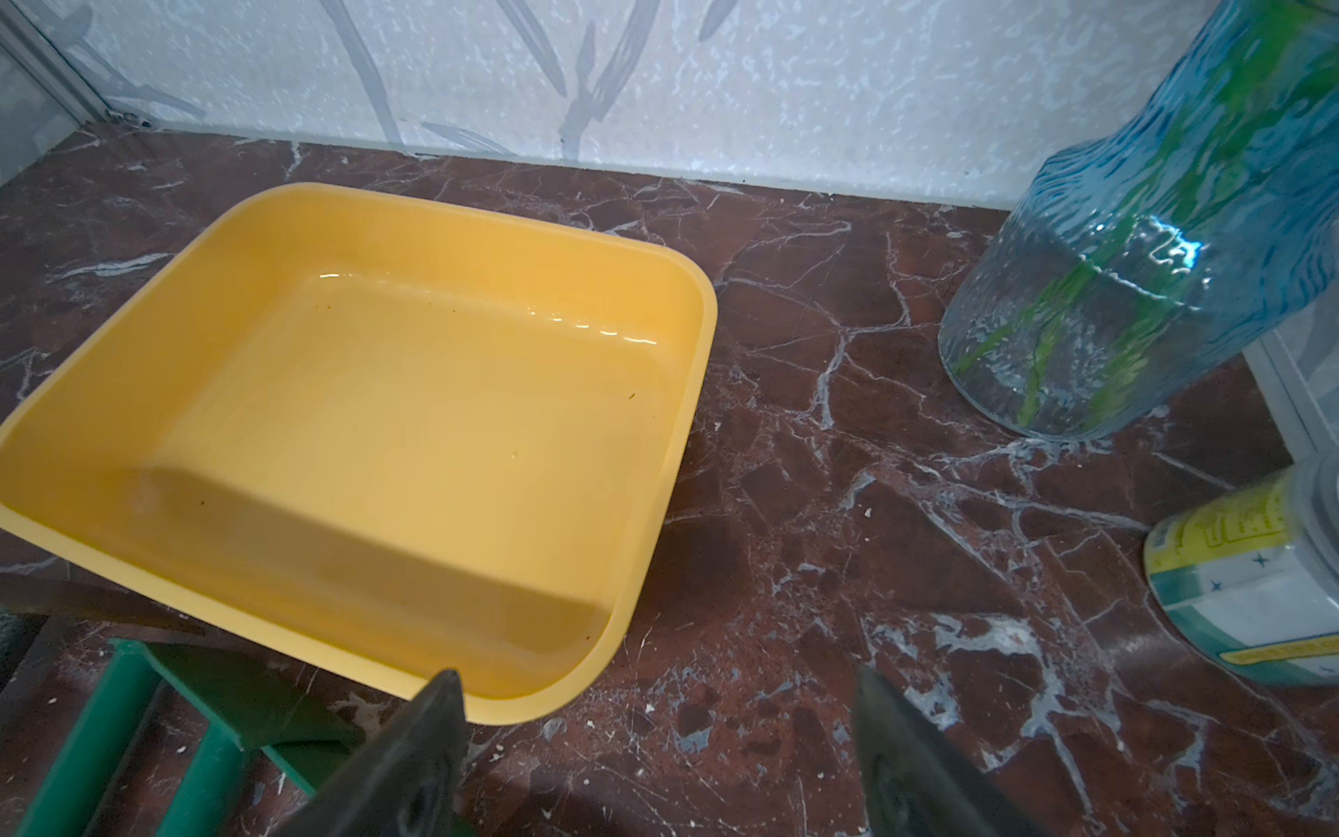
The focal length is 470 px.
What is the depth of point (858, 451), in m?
0.300
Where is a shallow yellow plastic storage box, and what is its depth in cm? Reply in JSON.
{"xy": [356, 443], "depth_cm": 31.4}
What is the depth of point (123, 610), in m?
0.270
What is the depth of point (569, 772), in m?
0.227
